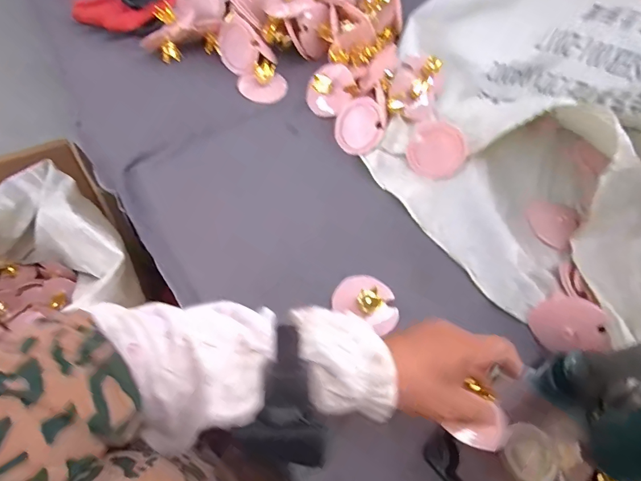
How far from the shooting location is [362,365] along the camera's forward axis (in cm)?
29.1

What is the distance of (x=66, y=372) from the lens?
225 mm

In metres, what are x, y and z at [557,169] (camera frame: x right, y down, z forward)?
(0.360, -0.108, 0.660)

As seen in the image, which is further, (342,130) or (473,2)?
(473,2)

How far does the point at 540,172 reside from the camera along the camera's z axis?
646 millimetres

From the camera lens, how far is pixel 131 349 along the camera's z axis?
0.882 feet

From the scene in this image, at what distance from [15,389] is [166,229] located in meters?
0.337

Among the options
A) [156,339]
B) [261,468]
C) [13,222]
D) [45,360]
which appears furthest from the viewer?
[13,222]

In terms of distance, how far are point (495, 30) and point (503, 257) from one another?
0.402 metres

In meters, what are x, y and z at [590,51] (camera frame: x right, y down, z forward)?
(0.390, -0.275, 0.631)

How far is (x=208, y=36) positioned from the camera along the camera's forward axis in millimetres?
627

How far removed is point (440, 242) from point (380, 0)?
41.1 cm

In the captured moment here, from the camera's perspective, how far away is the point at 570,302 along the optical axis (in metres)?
0.484

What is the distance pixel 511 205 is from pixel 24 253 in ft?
2.912

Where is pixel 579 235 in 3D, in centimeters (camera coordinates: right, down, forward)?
(32.7, -0.6, 55.0)

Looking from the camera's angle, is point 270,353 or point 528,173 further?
point 528,173

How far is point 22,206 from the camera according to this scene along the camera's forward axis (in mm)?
722

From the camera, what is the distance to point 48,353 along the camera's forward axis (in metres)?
0.226

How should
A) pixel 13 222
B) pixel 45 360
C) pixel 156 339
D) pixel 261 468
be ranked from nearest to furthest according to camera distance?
pixel 45 360
pixel 156 339
pixel 261 468
pixel 13 222

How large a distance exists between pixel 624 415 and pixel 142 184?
534 mm

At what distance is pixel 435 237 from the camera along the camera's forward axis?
0.553 meters

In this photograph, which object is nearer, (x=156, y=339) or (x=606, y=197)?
(x=156, y=339)

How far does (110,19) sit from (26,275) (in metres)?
0.544
